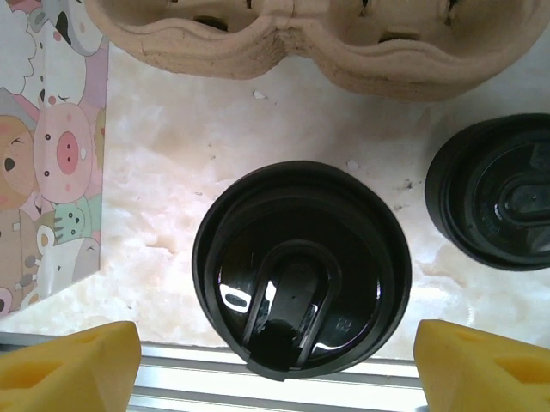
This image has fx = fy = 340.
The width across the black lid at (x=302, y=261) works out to 3.1in.
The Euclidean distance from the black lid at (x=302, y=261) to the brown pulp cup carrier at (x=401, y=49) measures 4.0in.
